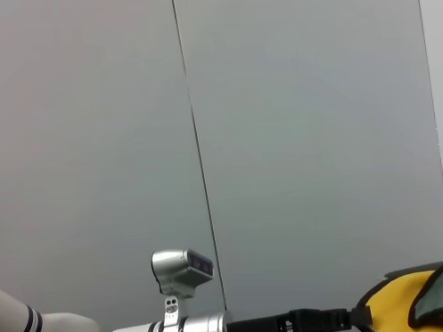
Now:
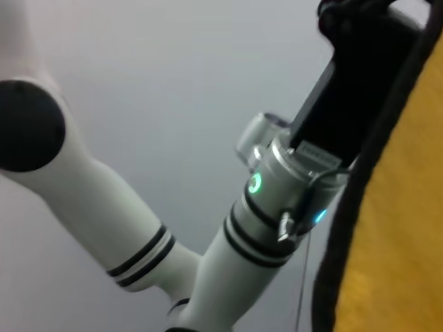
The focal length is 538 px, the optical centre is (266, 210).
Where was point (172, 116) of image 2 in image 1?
[59, 194]
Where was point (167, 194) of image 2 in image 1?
[75, 265]
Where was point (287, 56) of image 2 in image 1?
[148, 113]
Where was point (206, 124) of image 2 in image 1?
[93, 192]
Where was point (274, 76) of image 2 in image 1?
[142, 133]
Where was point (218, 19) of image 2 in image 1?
[76, 97]
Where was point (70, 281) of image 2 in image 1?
out of view
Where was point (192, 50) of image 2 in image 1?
[60, 131]
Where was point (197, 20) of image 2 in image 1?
[56, 103]
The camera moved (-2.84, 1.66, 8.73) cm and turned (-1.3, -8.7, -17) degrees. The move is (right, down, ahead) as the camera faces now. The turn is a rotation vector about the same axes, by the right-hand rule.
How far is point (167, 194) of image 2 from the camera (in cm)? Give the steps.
Match in image 1: (75, 265)
Lens distortion: small
Corrected for the turn = (75, 265) rotated by (1.3, 8.7, 17) degrees = (156, 207)
Disparity in y = 207 - 194 = 13 px
Pixels from centre = 207 - 210 = -3 px
Depth = (focal length * move down - pixels from centre * move ahead) / disparity = (538 * 1.66 - (-3) * 8.73) / 13 = (893.08 - (-26.19)) / 13 = 919.27 / 13 = 70.7 cm
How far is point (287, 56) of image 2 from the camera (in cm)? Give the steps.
Match in image 1: (148, 113)
Lens distortion: small
Corrected for the turn = (148, 113) rotated by (1.3, 8.7, 17) degrees = (265, 84)
Disparity in y = 84 - 56 = 28 px
Pixels from centre = 84 - 210 = -126 px
Depth = (focal length * move down - pixels from centre * move ahead) / disparity = (538 * 1.66 - (-126) * 8.73) / 28 = (893.08 - (-1099.98)) / 28 = 1993.06 / 28 = 71.2 cm
